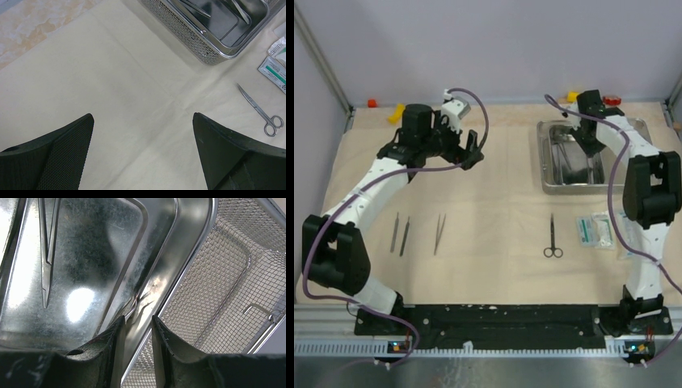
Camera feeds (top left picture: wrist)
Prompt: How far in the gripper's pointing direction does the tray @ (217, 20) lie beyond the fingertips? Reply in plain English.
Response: Estimated 31.2 centimeters.

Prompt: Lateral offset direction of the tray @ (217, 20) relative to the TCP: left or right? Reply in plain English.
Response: For the tray @ (217, 20), it's right.

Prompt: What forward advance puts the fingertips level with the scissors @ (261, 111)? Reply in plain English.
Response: The scissors @ (261, 111) is 13.2 centimeters ahead.

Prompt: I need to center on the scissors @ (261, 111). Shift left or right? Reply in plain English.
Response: From what I can see, right.

